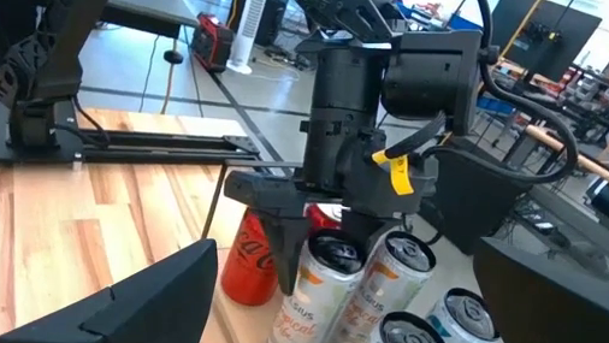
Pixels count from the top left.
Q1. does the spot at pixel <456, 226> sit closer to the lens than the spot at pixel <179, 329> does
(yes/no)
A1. No.

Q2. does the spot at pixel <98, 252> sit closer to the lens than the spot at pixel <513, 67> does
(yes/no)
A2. Yes.

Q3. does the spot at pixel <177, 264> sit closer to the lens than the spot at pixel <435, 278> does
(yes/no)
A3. Yes.

